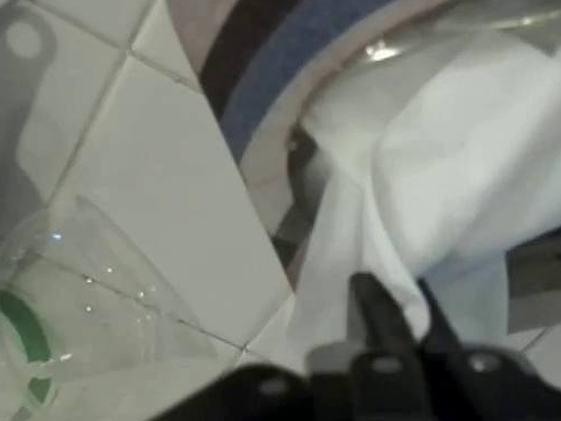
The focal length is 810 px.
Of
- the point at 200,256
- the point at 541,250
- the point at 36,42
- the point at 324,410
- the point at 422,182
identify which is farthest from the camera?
the point at 200,256

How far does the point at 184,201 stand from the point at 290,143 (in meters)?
0.18

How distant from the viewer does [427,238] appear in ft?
0.53

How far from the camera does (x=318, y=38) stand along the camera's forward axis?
16.5 cm

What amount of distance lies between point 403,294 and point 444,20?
0.180ft

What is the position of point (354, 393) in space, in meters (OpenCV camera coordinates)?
(0.011, 0.027, 0.119)

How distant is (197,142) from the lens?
1.093 ft

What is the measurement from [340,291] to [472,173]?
38 mm

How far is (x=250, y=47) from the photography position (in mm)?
167

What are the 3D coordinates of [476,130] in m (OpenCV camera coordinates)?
(0.038, -0.016, 0.163)

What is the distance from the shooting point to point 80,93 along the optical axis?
0.32 m

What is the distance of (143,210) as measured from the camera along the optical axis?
353 mm

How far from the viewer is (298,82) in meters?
0.17

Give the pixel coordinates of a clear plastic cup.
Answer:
[76, 292]

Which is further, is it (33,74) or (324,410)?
(33,74)

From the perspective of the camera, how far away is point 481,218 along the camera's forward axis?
0.16 m

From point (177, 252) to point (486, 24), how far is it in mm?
226

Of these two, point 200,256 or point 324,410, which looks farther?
point 200,256
